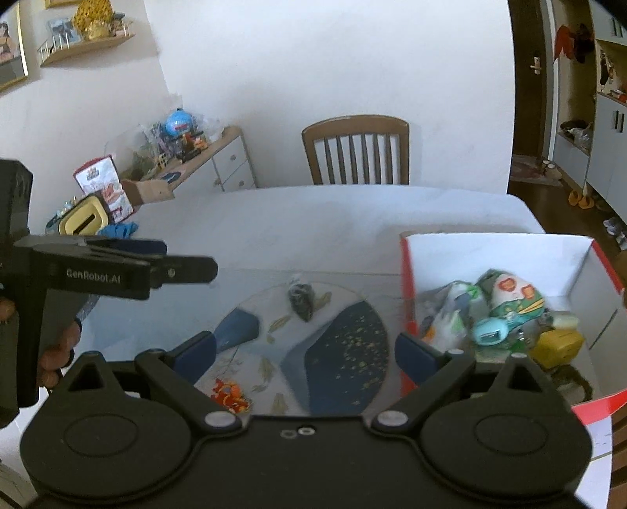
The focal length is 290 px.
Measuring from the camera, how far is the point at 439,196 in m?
0.57

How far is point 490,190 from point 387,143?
1.916ft

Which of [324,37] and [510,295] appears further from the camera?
[324,37]

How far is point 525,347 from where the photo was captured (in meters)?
0.24

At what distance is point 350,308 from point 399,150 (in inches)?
37.47

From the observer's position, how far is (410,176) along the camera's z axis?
1.27 metres

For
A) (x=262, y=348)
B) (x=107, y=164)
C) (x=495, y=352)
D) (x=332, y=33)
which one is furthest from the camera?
(x=332, y=33)

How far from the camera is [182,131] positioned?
1158 millimetres

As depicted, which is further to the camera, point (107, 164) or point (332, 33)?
point (332, 33)

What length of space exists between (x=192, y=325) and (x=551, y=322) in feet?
1.63

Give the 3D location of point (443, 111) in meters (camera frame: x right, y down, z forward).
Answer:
(0.578, -0.677, 1.023)

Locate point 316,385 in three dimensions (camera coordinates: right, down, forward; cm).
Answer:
(0.9, 13.4, 31.8)

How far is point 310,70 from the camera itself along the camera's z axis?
3.400ft

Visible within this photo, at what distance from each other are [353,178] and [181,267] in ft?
3.98

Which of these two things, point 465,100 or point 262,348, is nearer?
point 262,348

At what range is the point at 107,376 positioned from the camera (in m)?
0.06

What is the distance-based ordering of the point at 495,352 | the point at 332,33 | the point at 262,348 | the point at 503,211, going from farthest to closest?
1. the point at 332,33
2. the point at 503,211
3. the point at 262,348
4. the point at 495,352

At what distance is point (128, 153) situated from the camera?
0.92 m

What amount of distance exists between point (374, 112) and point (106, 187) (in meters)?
1.08

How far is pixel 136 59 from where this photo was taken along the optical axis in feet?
3.02

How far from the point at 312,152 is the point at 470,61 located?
0.82m

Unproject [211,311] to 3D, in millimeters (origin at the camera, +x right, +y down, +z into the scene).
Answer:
(-153, 68, 443)

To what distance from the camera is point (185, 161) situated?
1.06 metres
